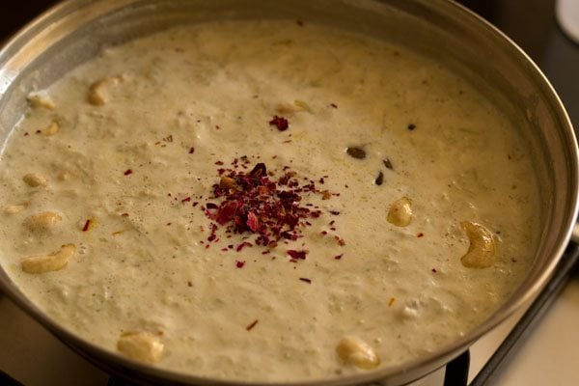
The object referred to as the cashew nut at (48, 261) is roughly 25 mm long.
